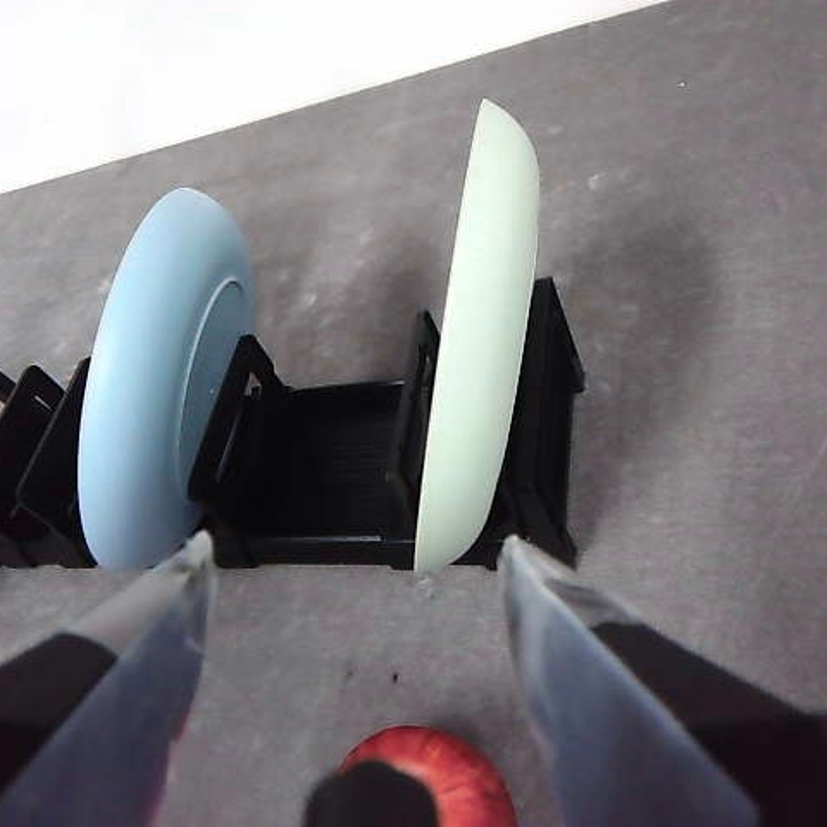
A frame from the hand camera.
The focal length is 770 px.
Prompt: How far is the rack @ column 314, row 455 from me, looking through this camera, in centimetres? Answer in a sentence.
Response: The depth is 47.4 centimeters.

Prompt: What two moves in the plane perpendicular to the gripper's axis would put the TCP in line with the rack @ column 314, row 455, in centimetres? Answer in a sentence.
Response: The gripper should go 2.7 centimeters to the left and 12.4 centimeters down.

